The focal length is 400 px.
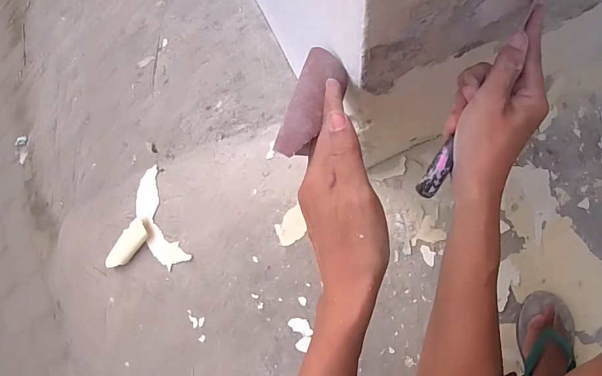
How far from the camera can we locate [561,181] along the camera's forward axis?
56.3cm

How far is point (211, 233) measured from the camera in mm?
663

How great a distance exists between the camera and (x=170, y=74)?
2.628ft

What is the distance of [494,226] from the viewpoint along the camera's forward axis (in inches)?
10.81

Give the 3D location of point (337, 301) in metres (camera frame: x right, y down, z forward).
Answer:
(0.022, 0.070, 0.240)

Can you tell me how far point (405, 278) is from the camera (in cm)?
58.9

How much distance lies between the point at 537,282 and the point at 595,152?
256 millimetres

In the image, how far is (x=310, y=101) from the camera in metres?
0.296

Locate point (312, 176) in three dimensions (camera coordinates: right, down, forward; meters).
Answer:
(0.007, -0.008, 0.264)

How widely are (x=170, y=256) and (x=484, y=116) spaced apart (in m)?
0.573

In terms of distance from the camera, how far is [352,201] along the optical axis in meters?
0.233

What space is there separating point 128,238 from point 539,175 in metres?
0.715

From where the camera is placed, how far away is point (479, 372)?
286 millimetres

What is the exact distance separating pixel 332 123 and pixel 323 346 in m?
0.141

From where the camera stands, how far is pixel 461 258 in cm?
28.3

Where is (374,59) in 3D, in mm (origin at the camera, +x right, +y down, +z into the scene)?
(51, -94, 277)

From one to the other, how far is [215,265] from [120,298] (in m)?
0.211

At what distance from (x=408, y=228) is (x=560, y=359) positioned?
1.067 ft
